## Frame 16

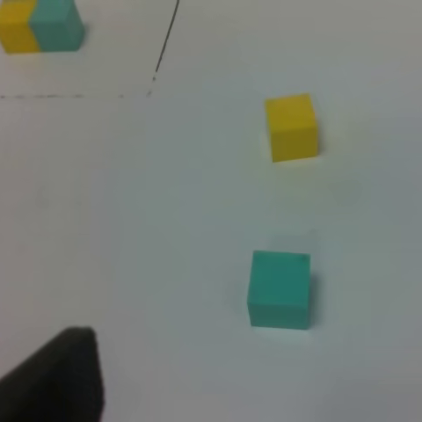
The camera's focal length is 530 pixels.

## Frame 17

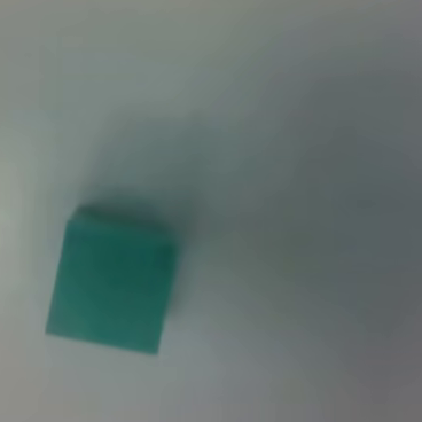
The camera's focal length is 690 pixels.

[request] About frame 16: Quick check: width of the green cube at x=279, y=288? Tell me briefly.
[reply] 41 millimetres wide.
